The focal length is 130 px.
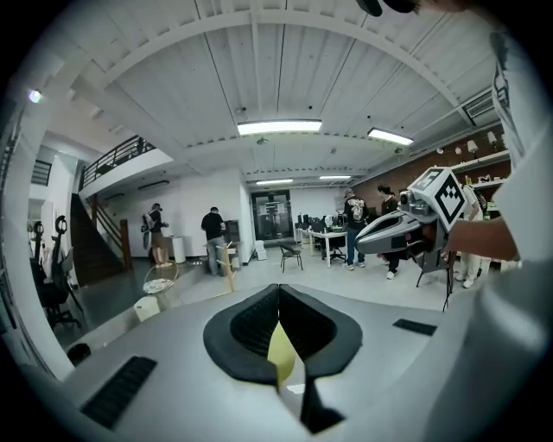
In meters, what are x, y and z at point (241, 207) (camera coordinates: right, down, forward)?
(-0.991, -0.357, 3.565)

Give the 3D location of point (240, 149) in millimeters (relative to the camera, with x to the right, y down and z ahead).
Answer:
(-837, -1631, 2738)

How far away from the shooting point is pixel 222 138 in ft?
7.306

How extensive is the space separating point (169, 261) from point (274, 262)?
289.3cm

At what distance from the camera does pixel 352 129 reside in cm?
218.4

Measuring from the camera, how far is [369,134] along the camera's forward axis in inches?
69.11

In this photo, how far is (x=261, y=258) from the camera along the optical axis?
13.002 ft

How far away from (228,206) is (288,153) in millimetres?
2164

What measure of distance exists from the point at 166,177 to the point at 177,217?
4.322 feet

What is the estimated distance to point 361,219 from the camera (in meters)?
2.369

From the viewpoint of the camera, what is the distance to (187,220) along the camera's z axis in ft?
11.000

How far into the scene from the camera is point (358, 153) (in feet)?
10.543

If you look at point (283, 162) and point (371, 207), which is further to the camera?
point (371, 207)

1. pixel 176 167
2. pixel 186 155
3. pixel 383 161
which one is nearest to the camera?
pixel 186 155

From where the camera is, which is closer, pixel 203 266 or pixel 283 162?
pixel 203 266

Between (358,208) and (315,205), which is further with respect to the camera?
(315,205)

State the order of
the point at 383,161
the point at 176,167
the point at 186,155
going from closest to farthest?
the point at 186,155 → the point at 176,167 → the point at 383,161

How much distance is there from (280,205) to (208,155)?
320.6 cm

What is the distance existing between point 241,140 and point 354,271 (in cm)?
347.4

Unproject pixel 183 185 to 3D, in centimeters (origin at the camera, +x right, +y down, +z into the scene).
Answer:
(-279.2, -105.7, 335.7)

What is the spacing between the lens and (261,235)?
5.102 m

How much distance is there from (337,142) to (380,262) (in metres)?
2.849

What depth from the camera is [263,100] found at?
4.783 feet
